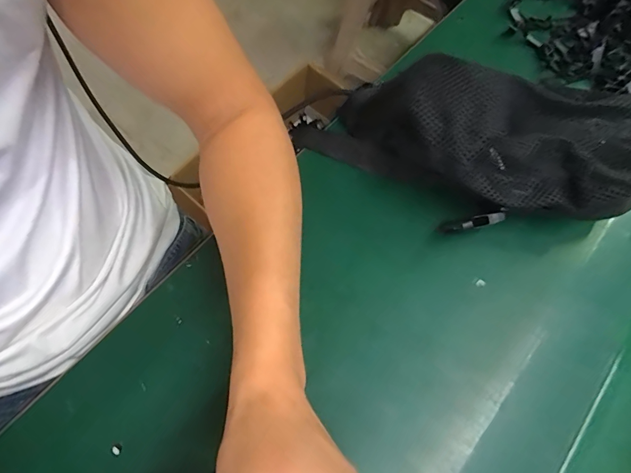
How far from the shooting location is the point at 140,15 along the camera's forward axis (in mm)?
219

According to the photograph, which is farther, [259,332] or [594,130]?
[594,130]

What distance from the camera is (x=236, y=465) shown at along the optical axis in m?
0.175

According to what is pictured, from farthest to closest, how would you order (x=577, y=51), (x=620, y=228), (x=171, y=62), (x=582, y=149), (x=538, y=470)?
(x=577, y=51), (x=620, y=228), (x=582, y=149), (x=538, y=470), (x=171, y=62)

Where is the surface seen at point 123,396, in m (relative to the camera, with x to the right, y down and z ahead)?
(-0.135, 0.113, 0.278)

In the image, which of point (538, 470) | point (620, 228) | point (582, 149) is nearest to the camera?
point (538, 470)

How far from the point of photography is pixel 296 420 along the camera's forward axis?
198 mm

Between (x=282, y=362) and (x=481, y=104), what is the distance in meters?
0.239

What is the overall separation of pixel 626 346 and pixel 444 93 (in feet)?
0.783

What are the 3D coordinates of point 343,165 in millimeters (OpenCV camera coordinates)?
(25, -66, 369)

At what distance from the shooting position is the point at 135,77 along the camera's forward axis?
0.810 ft

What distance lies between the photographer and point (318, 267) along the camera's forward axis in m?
0.334

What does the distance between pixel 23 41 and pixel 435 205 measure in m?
0.300

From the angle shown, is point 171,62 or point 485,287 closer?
point 171,62

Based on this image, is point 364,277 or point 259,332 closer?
point 259,332

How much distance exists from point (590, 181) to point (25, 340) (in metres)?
0.454

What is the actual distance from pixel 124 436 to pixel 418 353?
0.701 feet

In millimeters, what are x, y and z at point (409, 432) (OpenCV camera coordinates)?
(64, 135, 278)

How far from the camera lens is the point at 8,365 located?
0.313m

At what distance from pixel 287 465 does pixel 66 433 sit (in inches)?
7.29

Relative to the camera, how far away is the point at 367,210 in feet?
1.160

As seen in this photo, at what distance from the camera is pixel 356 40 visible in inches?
50.19

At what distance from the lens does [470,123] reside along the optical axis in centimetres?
30.4
